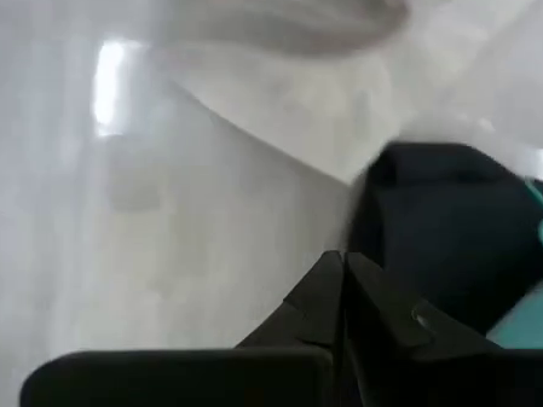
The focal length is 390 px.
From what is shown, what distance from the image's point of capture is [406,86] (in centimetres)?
20.0

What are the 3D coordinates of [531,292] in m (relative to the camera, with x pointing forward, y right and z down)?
(0.180, 0.128, 0.044)

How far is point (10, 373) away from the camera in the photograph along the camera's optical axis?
0.198 metres

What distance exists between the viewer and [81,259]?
19.1 centimetres

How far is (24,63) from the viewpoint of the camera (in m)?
0.168

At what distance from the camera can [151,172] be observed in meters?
0.187

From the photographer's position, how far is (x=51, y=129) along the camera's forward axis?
0.175 meters

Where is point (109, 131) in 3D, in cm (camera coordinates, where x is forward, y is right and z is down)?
(17.9, -7.1, -3.2)

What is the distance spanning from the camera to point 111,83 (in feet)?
0.575

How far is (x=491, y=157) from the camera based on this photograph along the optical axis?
0.219 metres

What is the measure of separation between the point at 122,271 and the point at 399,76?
0.170 m

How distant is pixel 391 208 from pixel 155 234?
11.6 cm

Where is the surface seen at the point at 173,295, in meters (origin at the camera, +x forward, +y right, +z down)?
(0.204, -0.049, 0.047)

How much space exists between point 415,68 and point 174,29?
0.120 m

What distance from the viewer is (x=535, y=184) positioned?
215mm

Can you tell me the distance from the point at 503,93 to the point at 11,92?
243mm

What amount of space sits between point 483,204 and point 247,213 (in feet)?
0.408

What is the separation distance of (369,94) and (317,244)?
8.3 cm
